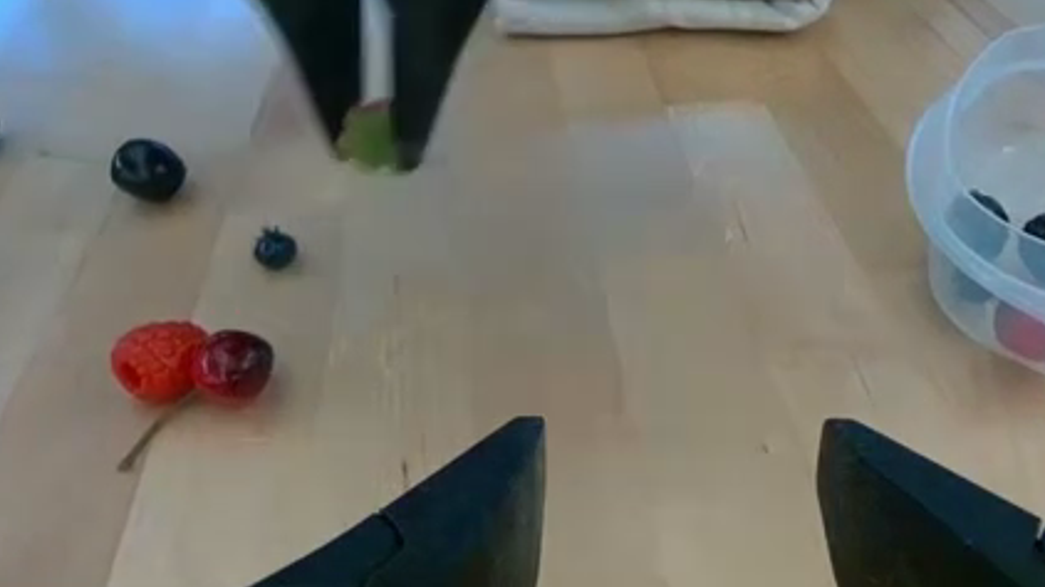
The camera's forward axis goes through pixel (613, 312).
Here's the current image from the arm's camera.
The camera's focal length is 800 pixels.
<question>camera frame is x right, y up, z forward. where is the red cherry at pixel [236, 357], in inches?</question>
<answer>(-4.3, -0.5, 9.2)</answer>
